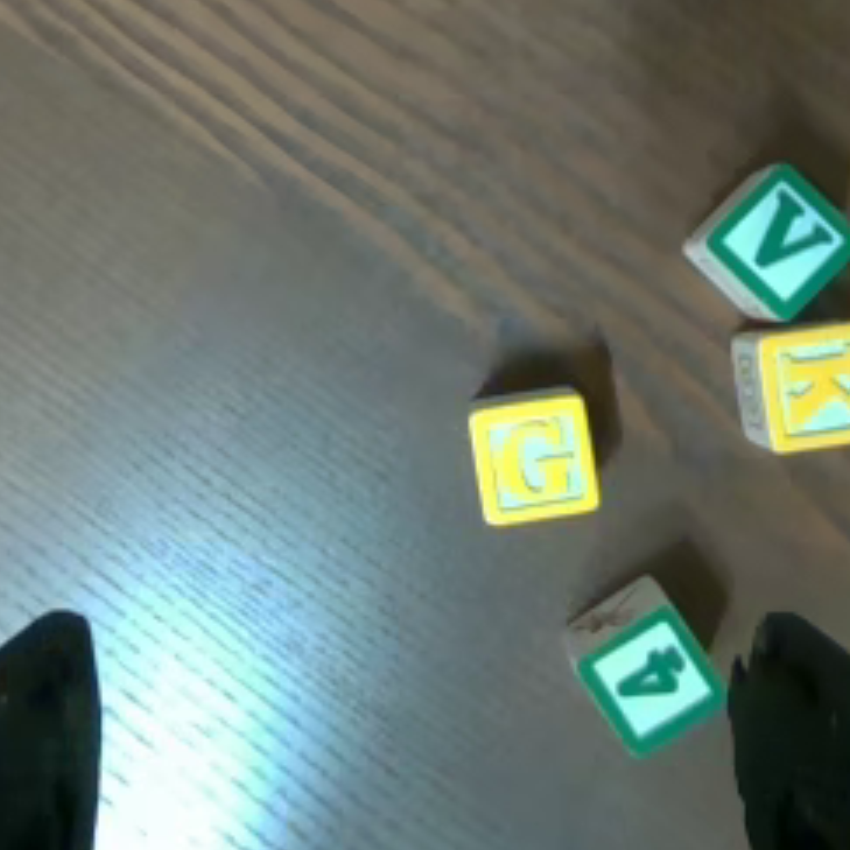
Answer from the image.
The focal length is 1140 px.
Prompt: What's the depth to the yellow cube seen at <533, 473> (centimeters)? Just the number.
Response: 29.3

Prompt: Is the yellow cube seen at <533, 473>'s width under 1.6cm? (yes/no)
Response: No

